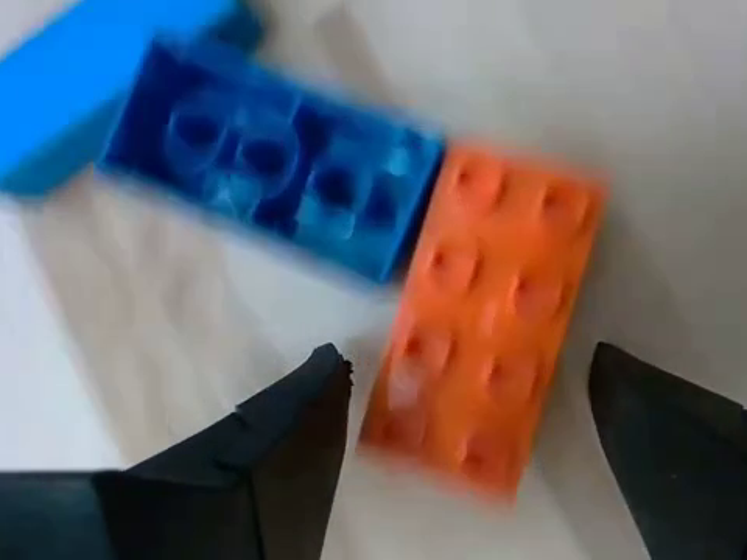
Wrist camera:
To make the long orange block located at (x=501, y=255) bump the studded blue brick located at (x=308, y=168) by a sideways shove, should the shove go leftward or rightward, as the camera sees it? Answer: Leftward
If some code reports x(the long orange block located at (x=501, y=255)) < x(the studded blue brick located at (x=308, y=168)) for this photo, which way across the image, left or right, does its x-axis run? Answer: Left
